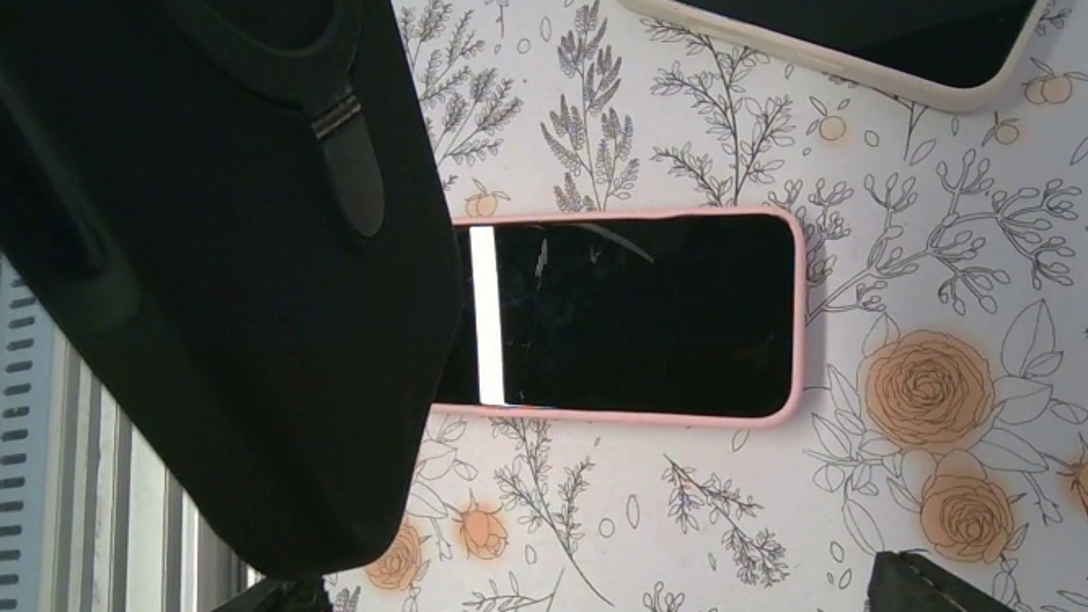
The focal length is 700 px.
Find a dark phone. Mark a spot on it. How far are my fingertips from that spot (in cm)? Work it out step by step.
Where the fingertips would meet: pixel (604, 601), depth ≈ 9.5 cm
Dark phone: pixel (628, 309), depth ≈ 24.6 cm
Ahead = object depth - fingertip depth = 24.6 - 9.5 = 15.1 cm
Right of the fingertips ≈ 1.2 cm
Down from the fingertips ≈ -4.9 cm
Distance = √(ahead² + right² + down²) = √(15.1² + 1.2² + (-4.9)²) = 15.9 cm
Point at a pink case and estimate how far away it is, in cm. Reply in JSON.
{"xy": [767, 211], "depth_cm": 23.7}
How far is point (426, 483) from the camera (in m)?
0.271
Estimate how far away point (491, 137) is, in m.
0.286
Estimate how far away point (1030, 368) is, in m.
0.216
